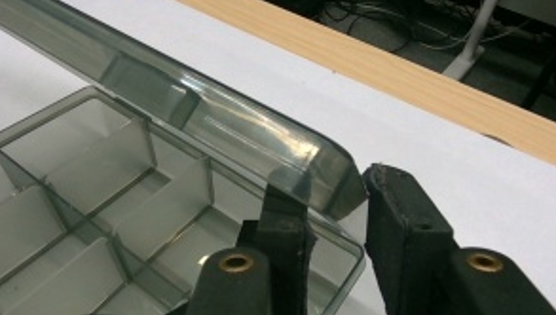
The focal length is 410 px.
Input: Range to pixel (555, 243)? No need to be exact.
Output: The depth is 10 inches.
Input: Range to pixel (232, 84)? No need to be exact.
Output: The depth is 13 inches.
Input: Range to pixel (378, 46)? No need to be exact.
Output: The depth is 65 inches.
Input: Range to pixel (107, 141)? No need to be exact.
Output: The depth is 9 inches.
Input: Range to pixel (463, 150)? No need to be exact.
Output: The depth is 12 inches.
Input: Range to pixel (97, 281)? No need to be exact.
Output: The depth is 8 inches.
